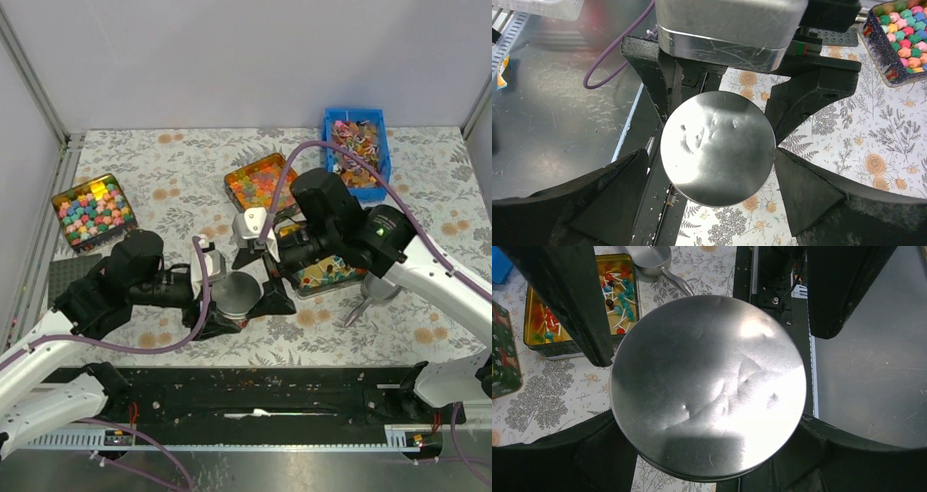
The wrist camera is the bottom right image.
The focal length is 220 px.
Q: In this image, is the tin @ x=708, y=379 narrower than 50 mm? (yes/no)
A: No.
